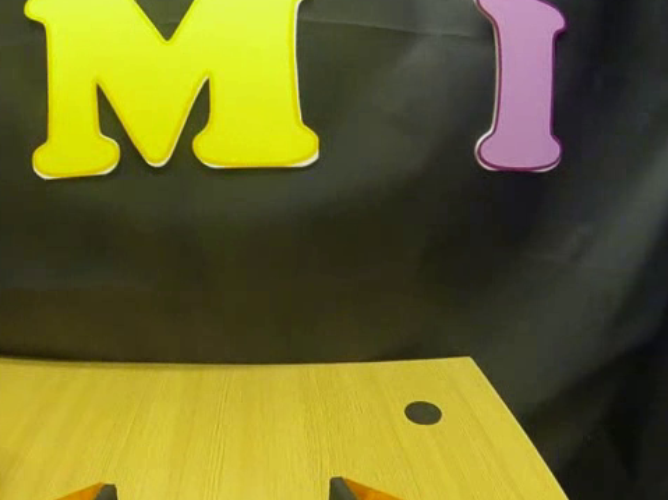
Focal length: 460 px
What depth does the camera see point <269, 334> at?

24.6 inches.

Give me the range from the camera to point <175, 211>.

20.3 inches.

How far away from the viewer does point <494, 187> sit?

22.4 inches.

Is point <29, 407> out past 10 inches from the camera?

Yes.

